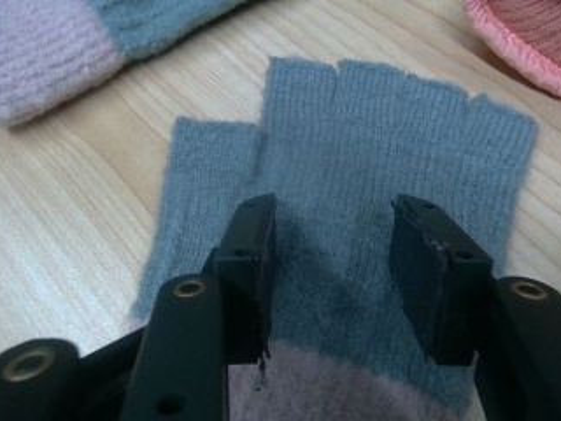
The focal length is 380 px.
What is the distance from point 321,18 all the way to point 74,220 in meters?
0.12

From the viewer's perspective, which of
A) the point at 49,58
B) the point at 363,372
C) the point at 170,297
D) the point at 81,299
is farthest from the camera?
the point at 49,58

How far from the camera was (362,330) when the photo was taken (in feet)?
0.30

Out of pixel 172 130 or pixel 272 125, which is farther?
pixel 172 130

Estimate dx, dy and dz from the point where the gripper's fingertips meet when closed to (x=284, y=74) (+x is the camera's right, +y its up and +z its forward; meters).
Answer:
(-0.012, 0.052, 0.016)

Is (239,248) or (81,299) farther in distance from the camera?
(81,299)

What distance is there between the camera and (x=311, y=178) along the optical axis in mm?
103

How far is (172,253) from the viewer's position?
0.10 m

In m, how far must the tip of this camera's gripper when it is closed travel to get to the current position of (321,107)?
0.04

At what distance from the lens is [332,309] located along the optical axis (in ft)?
0.30

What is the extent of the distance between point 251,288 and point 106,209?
0.08 meters

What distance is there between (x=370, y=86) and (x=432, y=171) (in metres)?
0.03

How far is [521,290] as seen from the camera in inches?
2.51

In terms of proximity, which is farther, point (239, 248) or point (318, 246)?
point (318, 246)

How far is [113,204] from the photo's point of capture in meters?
0.13

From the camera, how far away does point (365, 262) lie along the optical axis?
0.313ft

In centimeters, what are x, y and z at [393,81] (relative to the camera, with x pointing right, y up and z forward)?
(3.5, 4.0, 11.7)

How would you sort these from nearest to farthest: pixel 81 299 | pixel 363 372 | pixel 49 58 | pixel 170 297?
pixel 170 297 < pixel 363 372 < pixel 81 299 < pixel 49 58

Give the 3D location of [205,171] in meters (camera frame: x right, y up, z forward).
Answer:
(-0.020, 0.011, 0.106)

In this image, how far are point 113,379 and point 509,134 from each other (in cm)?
11.7

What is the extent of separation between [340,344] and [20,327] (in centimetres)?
9.3

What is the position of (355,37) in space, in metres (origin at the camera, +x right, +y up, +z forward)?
(0.030, 0.070, 0.153)

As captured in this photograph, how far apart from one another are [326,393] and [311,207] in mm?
48

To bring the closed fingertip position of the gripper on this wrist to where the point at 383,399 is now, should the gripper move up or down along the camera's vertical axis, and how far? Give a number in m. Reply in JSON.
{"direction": "down", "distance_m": 0.038}

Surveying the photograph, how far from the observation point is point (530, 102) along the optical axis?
0.14 meters

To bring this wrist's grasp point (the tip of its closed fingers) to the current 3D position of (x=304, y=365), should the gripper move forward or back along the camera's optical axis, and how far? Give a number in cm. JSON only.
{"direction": "back", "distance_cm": 2.0}

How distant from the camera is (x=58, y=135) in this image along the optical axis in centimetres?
14.0
